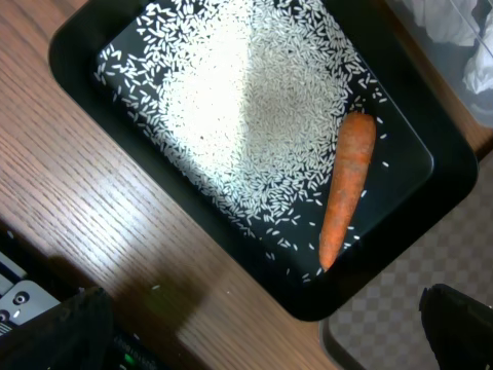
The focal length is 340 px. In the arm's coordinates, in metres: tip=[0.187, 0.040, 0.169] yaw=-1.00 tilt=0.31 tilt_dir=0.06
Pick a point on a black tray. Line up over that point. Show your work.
Black tray: at (429, 175)
Where the gripper would land: (228, 186)
Error right in the picture ≈ 0.175 m
Error up in the picture ≈ 0.008 m
Picture right, in the arm's axes = (cos(yaw), sin(yaw)) = (cos(-1.00), sin(-1.00)) = (0.540, -0.841)
Picture up, in the arm's axes = (-sin(yaw), cos(yaw)) = (0.841, 0.540)
Move = error right * picture right + error up * picture up = 0.175 * (0.540, -0.841) + 0.008 * (0.841, 0.540) = (0.101, -0.143) m
New position = tip + move = (0.187, 0.040) + (0.101, -0.143) = (0.288, -0.103) m
Distance to move = sqrt(0.101^2 + (-0.143)^2) = 0.175 m
Lined up already (within 0.02 m)? 0.175 >= 0.02, so no
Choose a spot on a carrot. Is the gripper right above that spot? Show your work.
Carrot: at (356, 139)
Where the gripper would land: (228, 186)
Error right in the picture ≈ 0.094 m
Error up in the picture ≈ 0.039 m
Picture right, in the arm's axes = (cos(yaw), sin(yaw)) = (cos(-1.00), sin(-1.00)) = (0.540, -0.841)
Picture up, in the arm's axes = (-sin(yaw), cos(yaw)) = (0.841, 0.540)
Move = error right * picture right + error up * picture up = 0.094 * (0.540, -0.841) + 0.039 * (0.841, 0.540) = (0.084, -0.058) m
New position = tip + move = (0.187, 0.040) + (0.084, -0.058) = (0.271, -0.018) m
Distance to move = sqrt(0.084^2 + (-0.058)^2) = 0.102 m
Lined up (within 0.02 m)? 0.102 >= 0.02, so no
